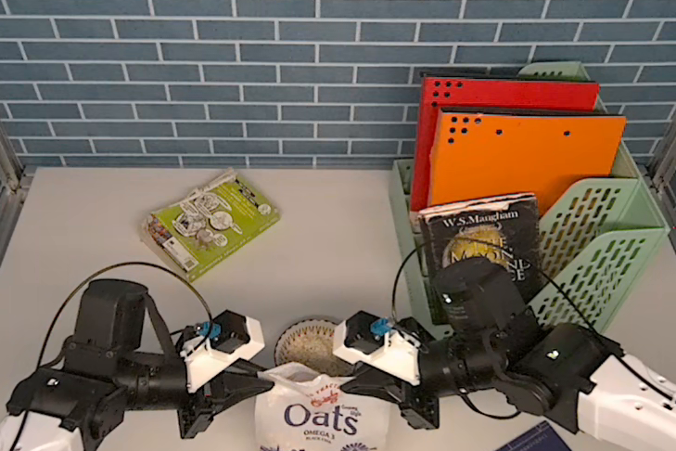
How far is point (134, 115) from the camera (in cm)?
118.0
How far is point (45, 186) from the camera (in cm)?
121.6
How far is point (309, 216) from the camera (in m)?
1.163
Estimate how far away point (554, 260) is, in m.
0.962
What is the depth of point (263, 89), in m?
1.127
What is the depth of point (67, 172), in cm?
124.9
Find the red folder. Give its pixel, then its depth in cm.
(439, 95), 93.6 cm
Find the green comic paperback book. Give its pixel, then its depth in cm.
(193, 231), 110.6 cm
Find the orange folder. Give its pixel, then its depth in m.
(474, 155), 0.904 m
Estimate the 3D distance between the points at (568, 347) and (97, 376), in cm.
42.2
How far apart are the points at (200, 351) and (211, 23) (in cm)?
57.6
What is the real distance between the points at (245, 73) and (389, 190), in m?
0.315
